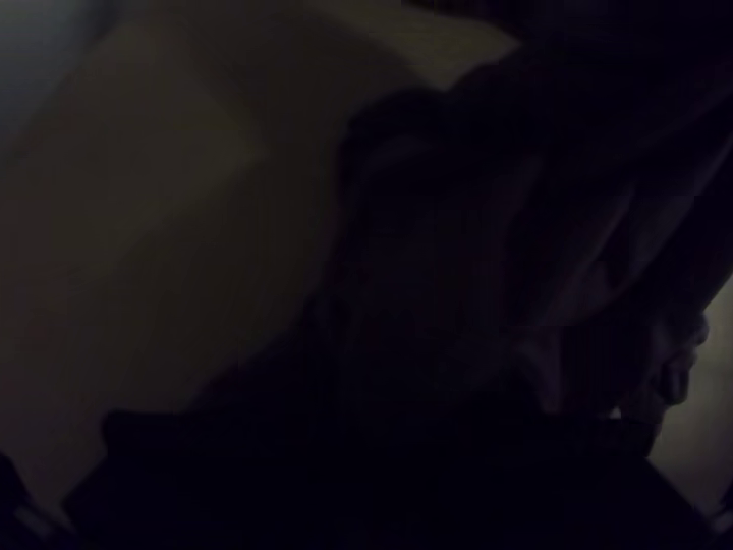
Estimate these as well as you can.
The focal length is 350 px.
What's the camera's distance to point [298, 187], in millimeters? ~171 millimeters
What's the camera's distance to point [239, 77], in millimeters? ~190 millimeters
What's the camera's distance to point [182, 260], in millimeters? ~150 millimeters
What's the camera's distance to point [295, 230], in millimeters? ~165 millimeters
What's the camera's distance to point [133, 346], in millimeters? ~134 millimeters
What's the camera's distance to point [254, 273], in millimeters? ~155 millimeters
